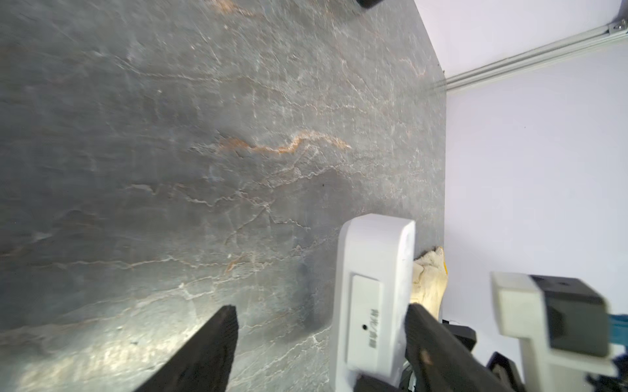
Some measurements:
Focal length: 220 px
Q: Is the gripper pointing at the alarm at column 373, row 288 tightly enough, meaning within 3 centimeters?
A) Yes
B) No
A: B
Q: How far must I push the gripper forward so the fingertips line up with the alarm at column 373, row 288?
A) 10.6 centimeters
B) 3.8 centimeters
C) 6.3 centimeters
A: B
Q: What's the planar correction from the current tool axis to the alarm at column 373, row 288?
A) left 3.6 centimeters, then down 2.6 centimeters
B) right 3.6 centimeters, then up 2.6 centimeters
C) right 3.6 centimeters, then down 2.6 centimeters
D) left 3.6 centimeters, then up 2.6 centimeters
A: C
